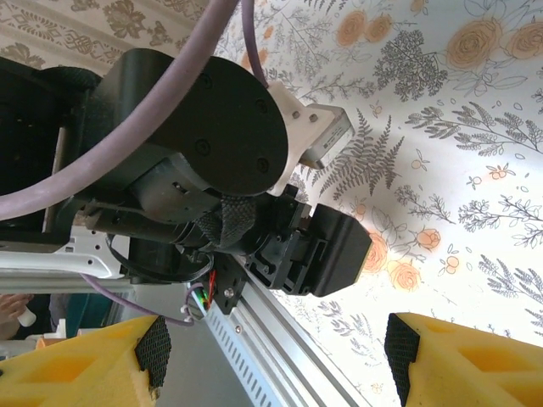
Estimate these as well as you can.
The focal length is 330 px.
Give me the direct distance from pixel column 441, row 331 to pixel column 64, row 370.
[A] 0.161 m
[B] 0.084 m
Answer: [B]
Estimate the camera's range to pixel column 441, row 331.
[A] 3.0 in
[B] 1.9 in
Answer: [A]
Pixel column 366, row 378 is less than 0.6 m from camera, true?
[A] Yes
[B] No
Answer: [A]
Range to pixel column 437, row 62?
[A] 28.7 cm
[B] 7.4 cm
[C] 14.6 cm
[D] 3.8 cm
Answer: [A]
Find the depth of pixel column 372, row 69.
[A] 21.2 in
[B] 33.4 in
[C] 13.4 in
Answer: [C]
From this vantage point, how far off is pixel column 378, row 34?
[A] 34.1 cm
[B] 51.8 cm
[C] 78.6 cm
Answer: [A]
